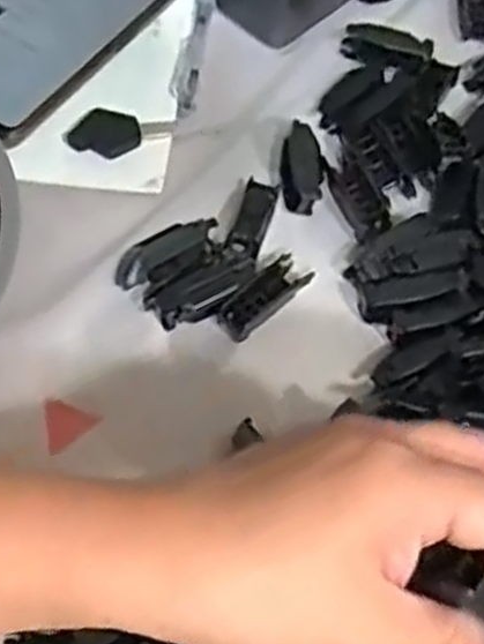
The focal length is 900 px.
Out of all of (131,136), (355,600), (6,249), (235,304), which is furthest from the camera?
(131,136)

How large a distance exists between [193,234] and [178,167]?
0.158 ft

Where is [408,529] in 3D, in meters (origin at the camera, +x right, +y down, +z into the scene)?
(0.043, 0.054, 0.232)

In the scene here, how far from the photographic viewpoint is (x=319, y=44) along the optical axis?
1.680ft

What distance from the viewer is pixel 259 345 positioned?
415 mm

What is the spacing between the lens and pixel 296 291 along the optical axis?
421 mm

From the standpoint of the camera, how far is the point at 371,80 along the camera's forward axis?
0.487m

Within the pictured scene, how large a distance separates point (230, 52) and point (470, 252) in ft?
0.578

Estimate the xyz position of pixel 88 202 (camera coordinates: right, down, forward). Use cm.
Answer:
(-7.6, -5.9, 44.4)

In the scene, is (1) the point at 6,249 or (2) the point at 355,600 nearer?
(2) the point at 355,600

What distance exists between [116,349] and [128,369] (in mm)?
14

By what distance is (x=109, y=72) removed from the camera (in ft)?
1.572

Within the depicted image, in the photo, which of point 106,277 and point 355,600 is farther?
point 106,277

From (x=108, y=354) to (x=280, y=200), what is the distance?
11.9 centimetres

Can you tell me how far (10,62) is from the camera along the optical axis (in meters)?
0.466

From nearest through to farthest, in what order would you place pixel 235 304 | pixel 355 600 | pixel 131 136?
pixel 355 600 < pixel 235 304 < pixel 131 136

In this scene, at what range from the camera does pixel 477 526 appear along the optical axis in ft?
0.777

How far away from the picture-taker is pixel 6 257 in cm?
35.9

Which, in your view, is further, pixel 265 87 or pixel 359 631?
pixel 265 87

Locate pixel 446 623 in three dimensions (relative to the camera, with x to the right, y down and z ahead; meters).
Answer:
(0.056, 0.083, 0.243)

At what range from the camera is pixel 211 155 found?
1.526 ft

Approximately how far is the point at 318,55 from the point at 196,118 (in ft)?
0.273

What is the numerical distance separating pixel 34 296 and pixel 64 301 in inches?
0.54
